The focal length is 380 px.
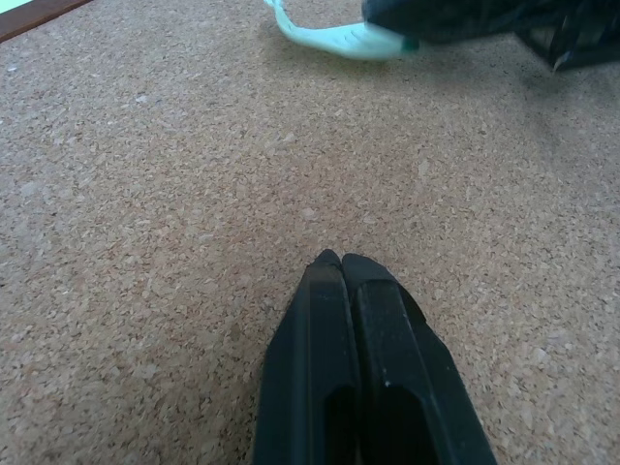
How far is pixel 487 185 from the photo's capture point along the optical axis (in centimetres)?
13.2

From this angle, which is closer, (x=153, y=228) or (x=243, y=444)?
(x=243, y=444)

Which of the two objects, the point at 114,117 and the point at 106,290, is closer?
the point at 106,290

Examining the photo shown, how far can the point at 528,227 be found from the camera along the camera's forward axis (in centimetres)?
12.2

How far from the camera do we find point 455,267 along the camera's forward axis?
0.111 meters

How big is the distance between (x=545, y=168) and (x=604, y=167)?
2.3cm

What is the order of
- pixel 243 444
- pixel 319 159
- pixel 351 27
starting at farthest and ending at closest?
1. pixel 351 27
2. pixel 319 159
3. pixel 243 444

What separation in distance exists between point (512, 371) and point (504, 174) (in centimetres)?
7.2

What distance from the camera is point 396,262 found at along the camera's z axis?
0.111m

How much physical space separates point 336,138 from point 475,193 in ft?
0.173

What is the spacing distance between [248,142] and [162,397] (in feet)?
0.288

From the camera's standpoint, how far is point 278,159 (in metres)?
0.134

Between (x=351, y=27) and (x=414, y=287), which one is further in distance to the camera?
(x=351, y=27)

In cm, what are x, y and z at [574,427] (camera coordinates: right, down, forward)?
(6.2, 4.5, 8.7)

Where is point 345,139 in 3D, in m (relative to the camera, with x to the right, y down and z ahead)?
(0.014, -0.036, 0.142)

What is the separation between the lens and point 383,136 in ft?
0.474

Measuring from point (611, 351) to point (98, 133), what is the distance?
17.3 centimetres

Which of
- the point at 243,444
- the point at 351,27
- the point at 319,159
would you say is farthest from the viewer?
the point at 351,27

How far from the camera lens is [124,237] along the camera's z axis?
11.1cm

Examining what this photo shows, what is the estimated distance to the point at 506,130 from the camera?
15.1cm

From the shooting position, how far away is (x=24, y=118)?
0.139m

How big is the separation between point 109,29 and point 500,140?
182 millimetres

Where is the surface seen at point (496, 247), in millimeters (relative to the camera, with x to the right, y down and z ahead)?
(57, 4, 116)
